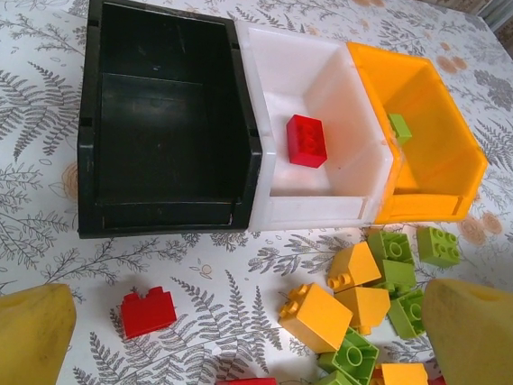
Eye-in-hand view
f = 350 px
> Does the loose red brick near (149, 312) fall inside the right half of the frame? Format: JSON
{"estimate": "no"}
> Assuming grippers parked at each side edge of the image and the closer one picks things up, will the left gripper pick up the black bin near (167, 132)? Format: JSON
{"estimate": "yes"}
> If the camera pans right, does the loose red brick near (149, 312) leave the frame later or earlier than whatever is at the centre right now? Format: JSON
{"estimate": "earlier"}
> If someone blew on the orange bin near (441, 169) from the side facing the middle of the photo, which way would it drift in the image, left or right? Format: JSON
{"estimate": "right"}
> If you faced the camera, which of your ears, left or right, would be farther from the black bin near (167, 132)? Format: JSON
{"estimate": "left"}
